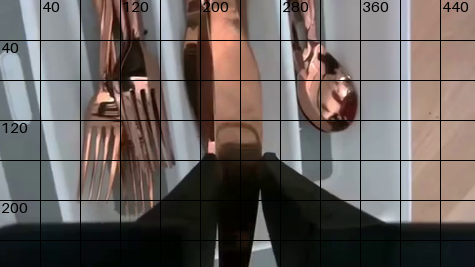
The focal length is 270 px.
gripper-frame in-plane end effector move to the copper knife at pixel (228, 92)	Left 4 millimetres and up 32 millimetres.
